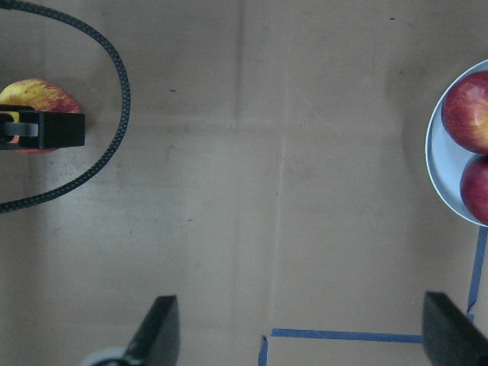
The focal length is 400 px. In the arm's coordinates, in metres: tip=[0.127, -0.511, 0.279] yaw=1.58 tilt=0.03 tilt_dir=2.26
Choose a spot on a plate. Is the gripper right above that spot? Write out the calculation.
Plate: pixel (448, 159)
Going straight down, the gripper lands at: (276, 191)
Gap right in the picture ≈ 0.181 m
Gap up in the picture ≈ 0.031 m
Picture right, in the arm's axes = (cos(yaw), sin(yaw)) = (cos(1.58), sin(1.58)) = (-0.009, 1.000)
Picture up, in the arm's axes = (-sin(yaw), cos(yaw)) = (-1.000, -0.009)
Move = gap right * picture right + gap up * picture up = 0.181 * (-0.009, 1.000) + 0.031 * (-1.000, -0.009) = (-0.033, 0.181) m
Target = tip + move = (0.127, -0.511) + (-0.033, 0.181) = (0.094, -0.330) m
Length of the move = sqrt((-0.033)^2 + 0.181^2) = 0.184 m
Lined up (within 0.02 m)? 0.184 >= 0.02, so no
